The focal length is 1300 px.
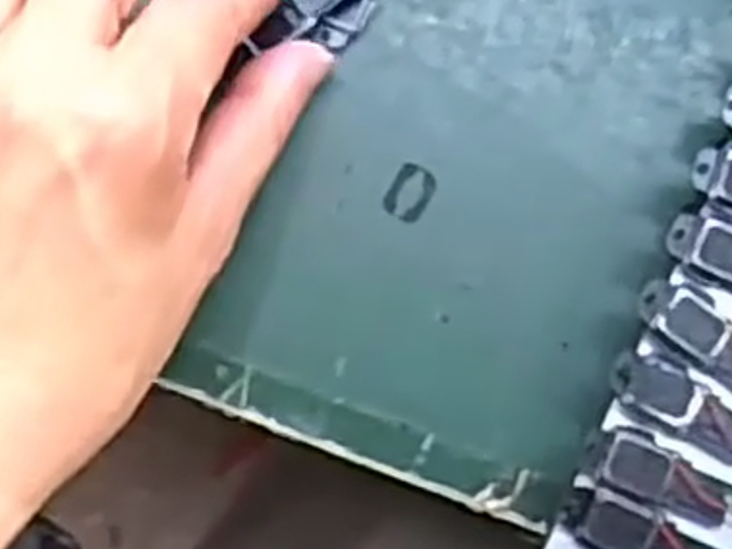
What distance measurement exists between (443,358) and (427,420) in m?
0.016

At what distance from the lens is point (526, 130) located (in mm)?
335

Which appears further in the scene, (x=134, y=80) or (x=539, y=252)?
(x=539, y=252)

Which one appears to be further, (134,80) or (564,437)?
(564,437)

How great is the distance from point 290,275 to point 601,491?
0.094m

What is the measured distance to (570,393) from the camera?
1.080 ft

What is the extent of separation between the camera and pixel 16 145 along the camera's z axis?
0.262m

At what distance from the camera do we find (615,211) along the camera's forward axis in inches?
13.09

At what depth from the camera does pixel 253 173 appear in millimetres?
307

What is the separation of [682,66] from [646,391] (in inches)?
3.45

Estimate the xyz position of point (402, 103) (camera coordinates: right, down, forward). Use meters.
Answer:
(0.010, -0.044, 0.334)

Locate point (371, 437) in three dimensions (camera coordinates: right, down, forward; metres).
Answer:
(0.002, 0.041, 0.326)

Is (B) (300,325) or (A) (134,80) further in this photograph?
(B) (300,325)

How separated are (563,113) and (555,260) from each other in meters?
0.038

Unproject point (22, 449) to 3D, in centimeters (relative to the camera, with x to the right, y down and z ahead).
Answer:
(-7.3, 3.7, 27.6)

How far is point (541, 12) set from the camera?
340 mm

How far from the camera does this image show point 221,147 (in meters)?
0.302

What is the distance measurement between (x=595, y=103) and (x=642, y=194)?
0.087 ft

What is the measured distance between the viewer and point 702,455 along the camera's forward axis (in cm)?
31.1

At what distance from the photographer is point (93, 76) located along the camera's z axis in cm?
26.6

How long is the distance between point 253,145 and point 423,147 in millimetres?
50
